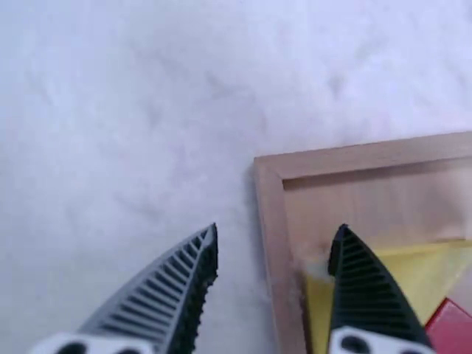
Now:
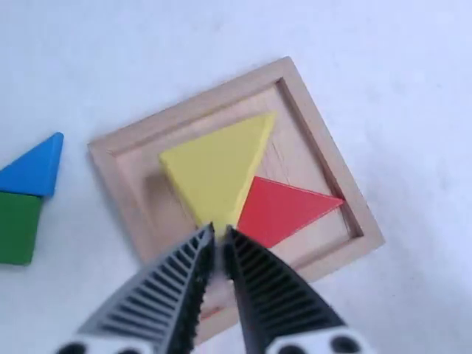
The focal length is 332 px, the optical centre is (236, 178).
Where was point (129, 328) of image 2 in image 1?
on the gripper
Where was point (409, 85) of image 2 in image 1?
out of view
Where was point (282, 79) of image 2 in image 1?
out of view
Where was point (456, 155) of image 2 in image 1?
out of view
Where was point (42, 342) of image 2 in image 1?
out of view
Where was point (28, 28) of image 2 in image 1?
out of view
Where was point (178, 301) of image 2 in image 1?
on the gripper
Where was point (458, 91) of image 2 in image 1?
out of view
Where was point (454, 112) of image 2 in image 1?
out of view
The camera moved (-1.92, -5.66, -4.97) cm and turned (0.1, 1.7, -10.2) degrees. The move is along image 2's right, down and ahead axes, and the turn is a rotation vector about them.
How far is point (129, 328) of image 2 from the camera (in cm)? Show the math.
In image 1: it moves with the camera, so can't triangulate
Estimated depth ≈ 8.1 cm
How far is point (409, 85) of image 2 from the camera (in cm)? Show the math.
In image 1: out of view, so can't triangulate
Estimated depth ≈ 20.6 cm
